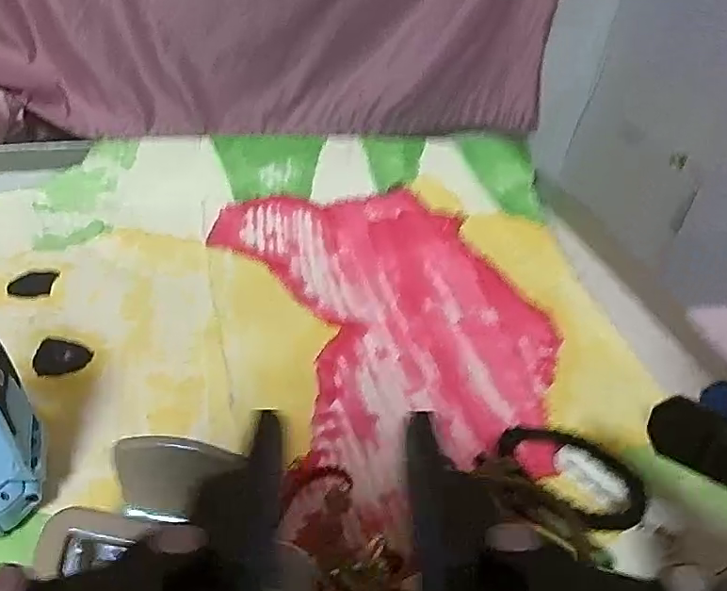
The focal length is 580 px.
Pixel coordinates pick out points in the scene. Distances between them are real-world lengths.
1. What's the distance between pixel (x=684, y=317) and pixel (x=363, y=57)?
108.2 cm
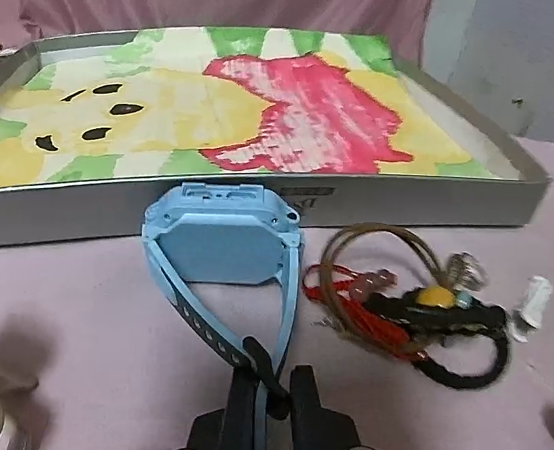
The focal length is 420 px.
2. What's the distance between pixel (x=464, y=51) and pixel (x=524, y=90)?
34.8 cm
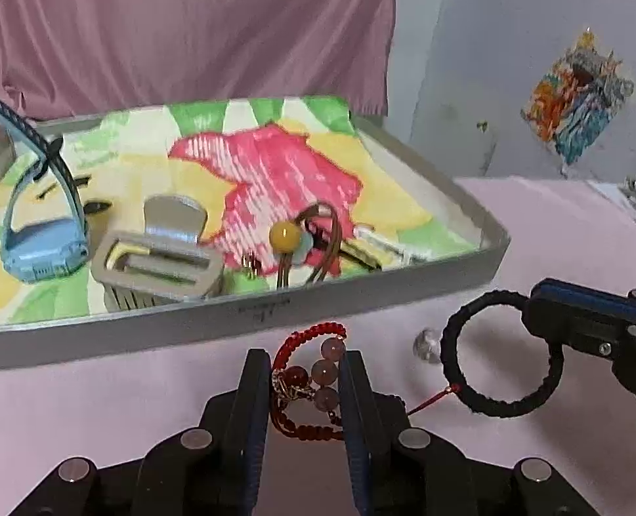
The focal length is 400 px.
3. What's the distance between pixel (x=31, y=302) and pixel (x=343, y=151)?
29.1 cm
